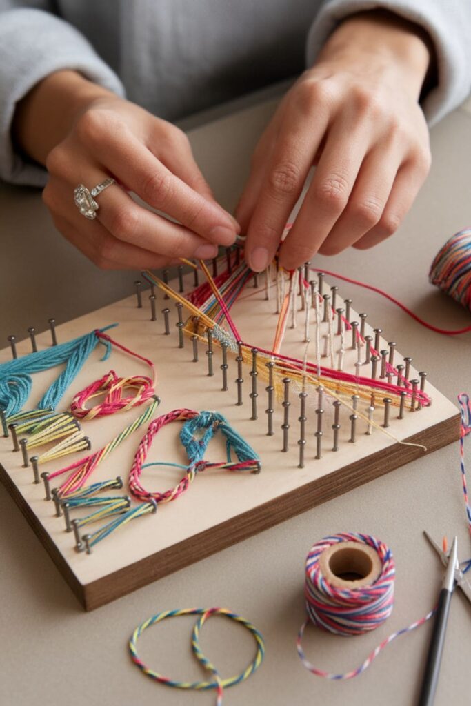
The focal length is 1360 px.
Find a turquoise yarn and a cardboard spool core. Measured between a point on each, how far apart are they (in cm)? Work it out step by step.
Turquoise yarn: pixel (206, 432), depth ≈ 78.3 cm
Cardboard spool core: pixel (350, 565), depth ≈ 71.1 cm
Gap across the image ≈ 10.1 cm
Depth gap = 78.3 - 71.1 = 7.2 cm
Total distance = √(gap across the image² + depth gap²) = √(10.1² + 7.2²) = 12.4 cm
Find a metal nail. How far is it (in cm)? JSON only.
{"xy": [302, 429], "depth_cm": 77.2}
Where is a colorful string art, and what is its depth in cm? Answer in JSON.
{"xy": [321, 345], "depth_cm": 84.7}
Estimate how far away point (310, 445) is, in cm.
77.9
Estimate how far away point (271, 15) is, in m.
1.092
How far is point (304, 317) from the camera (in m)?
0.867
